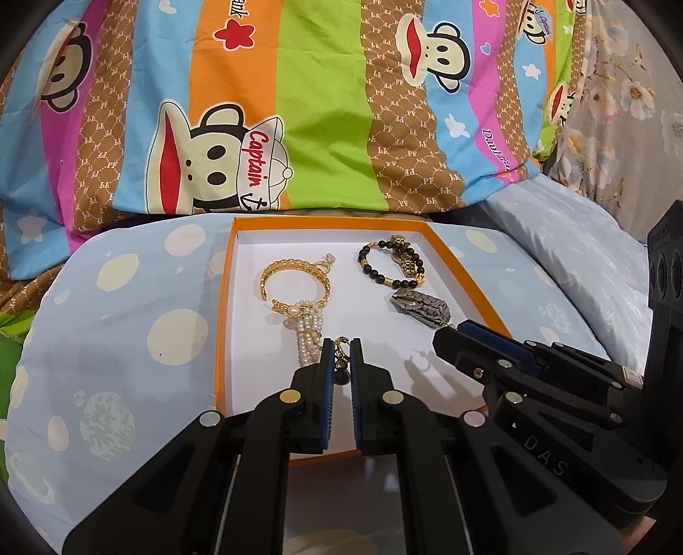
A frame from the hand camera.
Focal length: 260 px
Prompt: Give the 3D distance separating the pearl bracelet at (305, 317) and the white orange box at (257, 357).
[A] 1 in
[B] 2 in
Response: [B] 2 in

